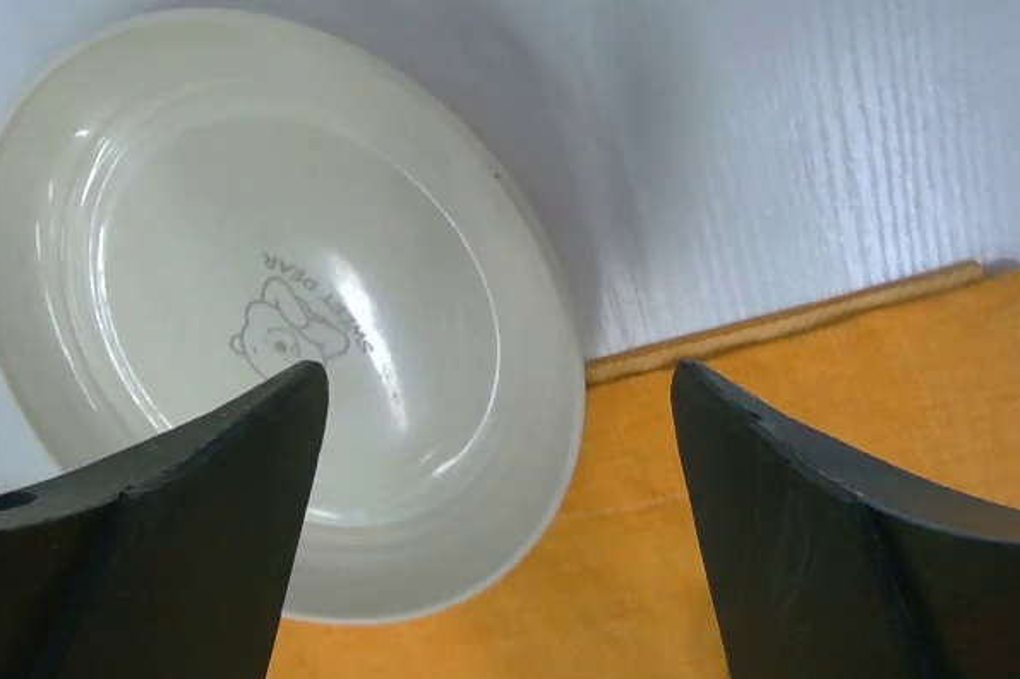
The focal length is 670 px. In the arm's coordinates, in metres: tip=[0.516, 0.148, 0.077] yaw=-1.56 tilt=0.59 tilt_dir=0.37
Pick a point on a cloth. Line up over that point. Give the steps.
Cloth: at (935, 384)
Where the gripper would land: (541, 291)
Offset right in the picture ≈ 0.111 m
Offset up in the picture ≈ -0.018 m
Picture right, in the arm's axes = (cos(yaw), sin(yaw)) = (cos(-1.56), sin(-1.56)) = (0.011, -1.000)
Picture up, in the arm's axes = (-sin(yaw), cos(yaw)) = (1.000, 0.011)
Move = offset right * picture right + offset up * picture up = 0.111 * (0.011, -1.000) + (-0.018) * (1.000, 0.011) = (-0.017, -0.111) m
Target = tip + move = (0.516, 0.148) + (-0.017, -0.111) = (0.499, 0.037) m
Distance to move = sqrt((-0.017)^2 + (-0.111)^2) = 0.112 m
Lined up to begin with (within 0.02 m)? 0.112 >= 0.02, so no
